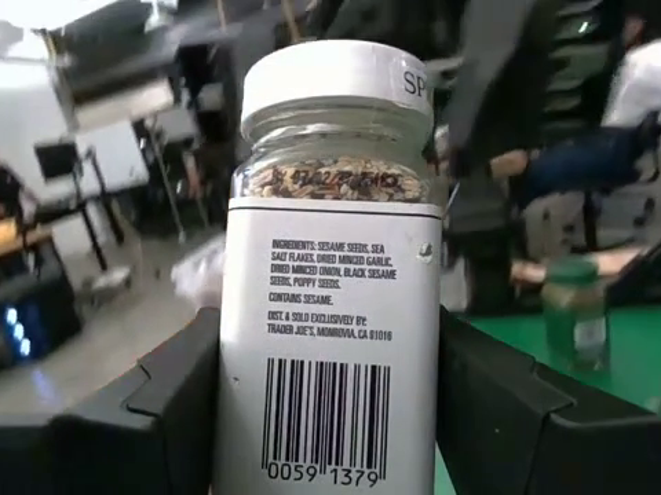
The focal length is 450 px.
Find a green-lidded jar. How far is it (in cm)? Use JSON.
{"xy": [573, 294], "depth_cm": 41.9}
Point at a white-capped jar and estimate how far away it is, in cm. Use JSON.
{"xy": [329, 310], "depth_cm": 8.2}
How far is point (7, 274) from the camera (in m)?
3.357
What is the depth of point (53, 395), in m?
2.559
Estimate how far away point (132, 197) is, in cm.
491.9
